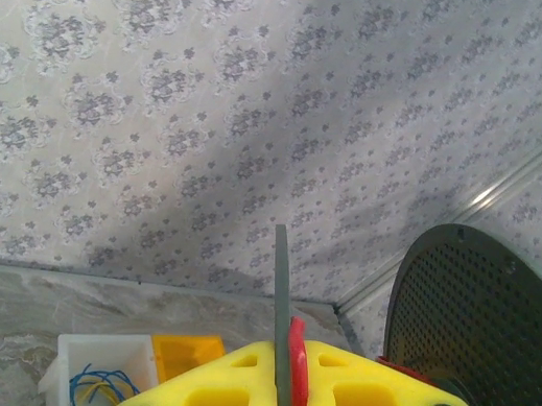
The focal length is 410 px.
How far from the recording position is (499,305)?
0.12m

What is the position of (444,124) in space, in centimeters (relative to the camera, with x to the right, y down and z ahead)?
(29.2, -13.2, 68.4)

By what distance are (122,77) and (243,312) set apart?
0.54 metres

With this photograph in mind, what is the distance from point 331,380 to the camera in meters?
0.07

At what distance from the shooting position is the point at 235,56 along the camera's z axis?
475 millimetres

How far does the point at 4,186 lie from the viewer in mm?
508

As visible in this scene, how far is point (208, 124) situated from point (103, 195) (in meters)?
0.18

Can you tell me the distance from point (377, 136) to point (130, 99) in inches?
14.90

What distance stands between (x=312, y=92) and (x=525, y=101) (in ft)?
1.39

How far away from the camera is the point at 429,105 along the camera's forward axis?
0.64m

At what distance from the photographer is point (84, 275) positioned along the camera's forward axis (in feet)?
2.22

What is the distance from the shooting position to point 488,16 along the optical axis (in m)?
0.54

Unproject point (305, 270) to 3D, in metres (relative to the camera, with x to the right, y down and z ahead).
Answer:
(0.077, 0.151, 0.909)

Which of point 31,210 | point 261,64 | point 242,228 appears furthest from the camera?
point 242,228

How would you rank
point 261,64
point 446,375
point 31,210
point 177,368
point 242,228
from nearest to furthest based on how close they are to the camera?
point 446,375 → point 261,64 → point 31,210 → point 177,368 → point 242,228

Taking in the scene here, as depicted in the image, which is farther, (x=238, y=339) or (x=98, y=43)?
(x=238, y=339)

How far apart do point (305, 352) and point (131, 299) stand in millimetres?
670

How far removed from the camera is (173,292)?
75.4cm

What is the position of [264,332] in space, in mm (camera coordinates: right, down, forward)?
(-13, 265, 835)

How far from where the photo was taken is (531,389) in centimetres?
10.8

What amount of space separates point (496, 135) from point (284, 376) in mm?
813

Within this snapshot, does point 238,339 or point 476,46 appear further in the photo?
point 238,339

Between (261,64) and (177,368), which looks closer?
(261,64)
